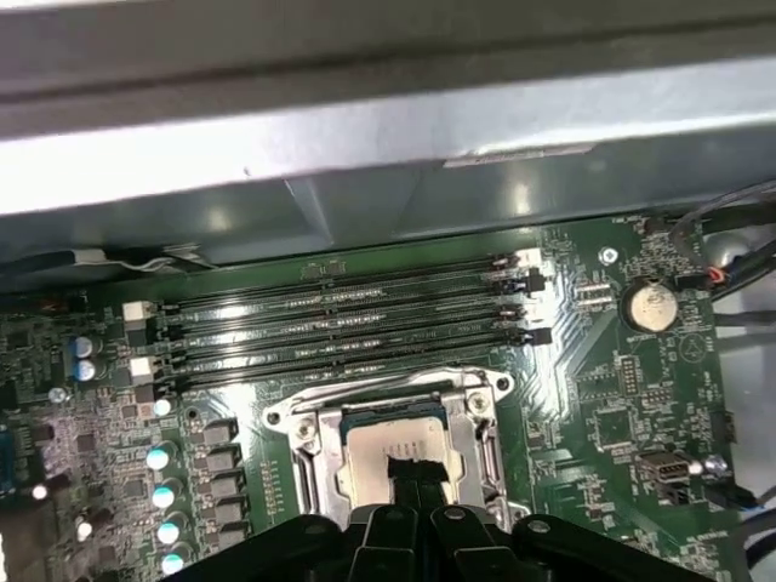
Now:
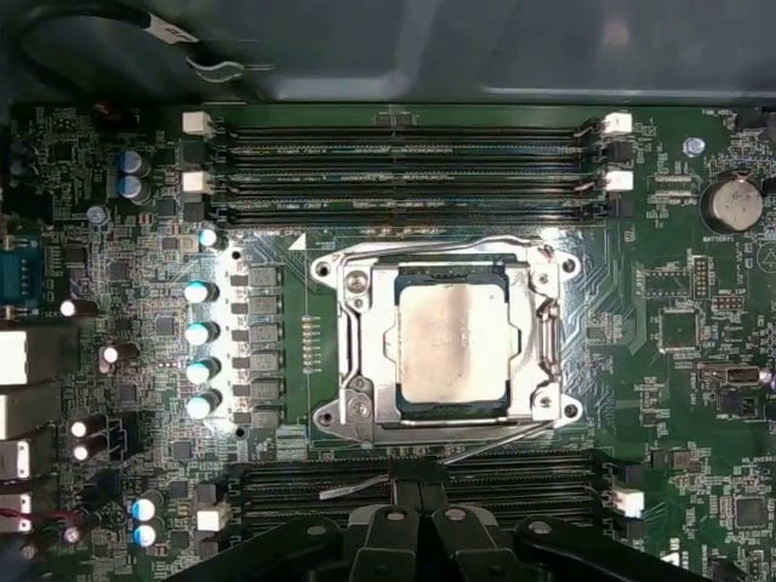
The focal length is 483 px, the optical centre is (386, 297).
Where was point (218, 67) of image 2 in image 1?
[149, 264]
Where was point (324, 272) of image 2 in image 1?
[275, 419]
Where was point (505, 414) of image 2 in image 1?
hidden
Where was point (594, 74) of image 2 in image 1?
[500, 218]
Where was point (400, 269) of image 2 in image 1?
[344, 411]
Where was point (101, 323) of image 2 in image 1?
[74, 493]
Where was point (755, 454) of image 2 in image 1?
[699, 532]
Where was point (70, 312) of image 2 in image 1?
[43, 495]
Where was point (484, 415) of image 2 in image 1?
hidden
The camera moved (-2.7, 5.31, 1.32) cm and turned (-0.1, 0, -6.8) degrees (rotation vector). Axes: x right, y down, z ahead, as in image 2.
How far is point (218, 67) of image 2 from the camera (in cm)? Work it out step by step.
Match in image 1: (149, 264)
Lens distortion: small
Corrected for the turn = (149, 264) rotated by (0.1, 0, 6.8) degrees = (155, 235)
Parallax in y = 235 − 67 = 168 px
Pixels from centre = 235 − 297 = -62 px
Depth = (focal length × move down − pixels from centre × move ahead) ÷ parallax = (483 × 5.31 − (-62) × 1.32) ÷ 168 = (2564.73 − (-81.84)) ÷ 168 = 2646.57 ÷ 168 = 15.8 cm
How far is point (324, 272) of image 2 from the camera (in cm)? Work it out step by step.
Match in image 1: (275, 419)
Lens distortion: small
Corrected for the turn = (275, 419) rotated by (0.1, 0, 6.8) degrees = (261, 404)
Parallax in y = 404 − 272 = 132 px
Pixels from centre = 404 − 297 = 107 px
Depth = (focal length × move down − pixels from centre × move ahead) ÷ parallax = (483 × 5.31 − 107 × 1.32) ÷ 132 = (2564.73 − 141.24) ÷ 132 = 2423.49 ÷ 132 = 18.4 cm
